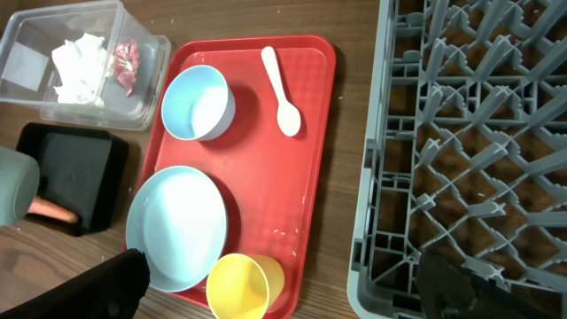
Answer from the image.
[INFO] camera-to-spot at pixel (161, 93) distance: 0.502 m
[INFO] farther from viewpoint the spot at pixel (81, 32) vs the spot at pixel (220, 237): The spot at pixel (81, 32)
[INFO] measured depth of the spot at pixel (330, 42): 0.426 m
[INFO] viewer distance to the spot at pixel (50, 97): 0.623 m
